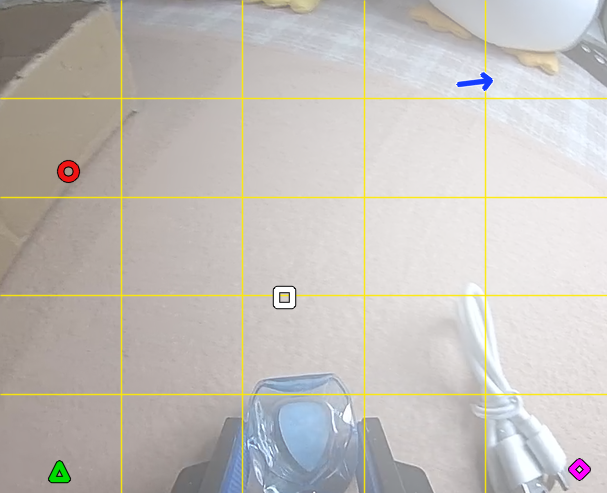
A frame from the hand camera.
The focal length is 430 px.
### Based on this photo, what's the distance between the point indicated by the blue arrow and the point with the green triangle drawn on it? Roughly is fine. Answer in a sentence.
In the real scene, the point indicated by the blue arrow and the point with the green triangle drawn on it are separated by 0.28 m, point to point.

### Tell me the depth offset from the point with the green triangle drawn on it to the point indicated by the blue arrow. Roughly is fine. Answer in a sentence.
Seen from the camera, the point indicated by the blue arrow lies further off than the point with the green triangle drawn on it by about 0.11 m.

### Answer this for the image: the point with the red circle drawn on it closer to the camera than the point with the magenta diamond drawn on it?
nope

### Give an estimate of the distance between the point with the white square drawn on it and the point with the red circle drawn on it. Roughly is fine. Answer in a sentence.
The distance separating the point with the white square drawn on it and the point with the red circle drawn on it is roughly 0.12 m.

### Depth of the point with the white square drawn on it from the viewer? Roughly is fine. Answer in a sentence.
The camera sees the point with the white square drawn on it at a depth of 0.15 m.

